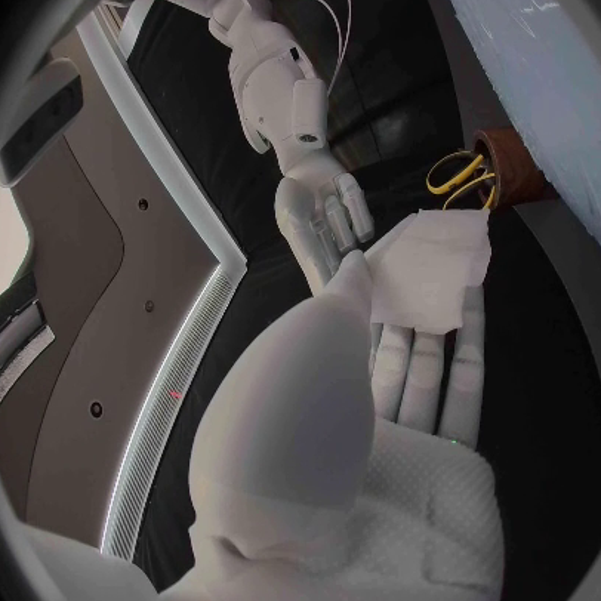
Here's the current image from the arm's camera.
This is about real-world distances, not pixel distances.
[INFO] the point at 259,199 to the point at 213,133 dist: 47.7 cm
[INFO] range to the point at 184,387: 114.4 cm
[INFO] the point at 196,348 to the point at 147,316 dist: 36.6 cm
[INFO] depth of the point at 156,170: 109.2 cm
